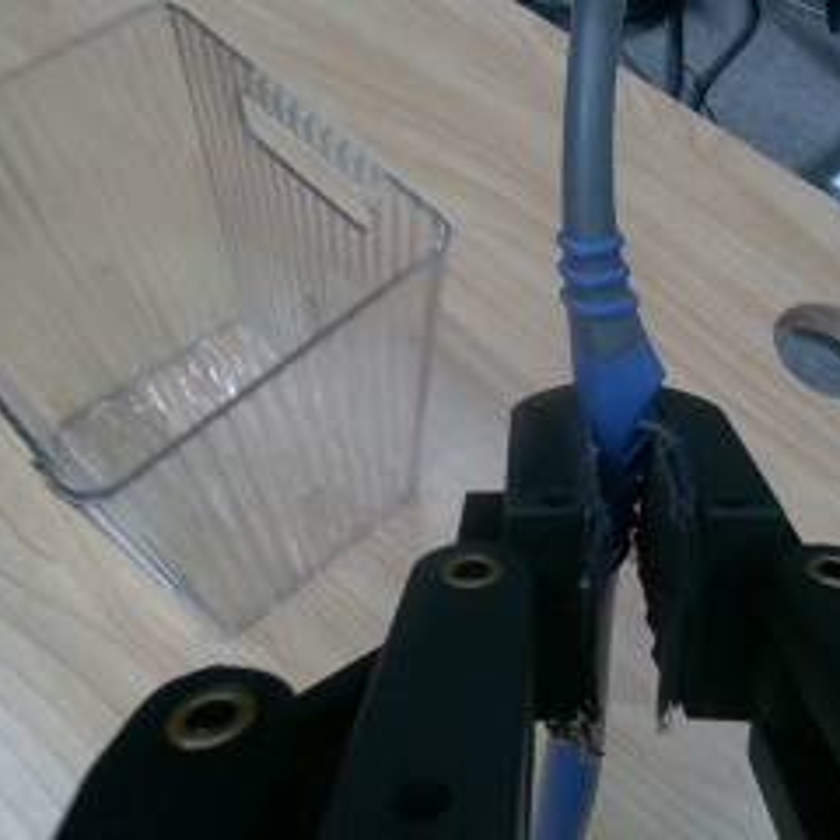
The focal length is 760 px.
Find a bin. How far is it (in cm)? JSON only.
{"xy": [145, 299], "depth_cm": 24.6}
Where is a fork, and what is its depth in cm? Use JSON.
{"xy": [600, 330], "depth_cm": 9.6}
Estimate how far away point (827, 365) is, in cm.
33.6
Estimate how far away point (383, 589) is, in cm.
23.6
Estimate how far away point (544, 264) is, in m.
0.320
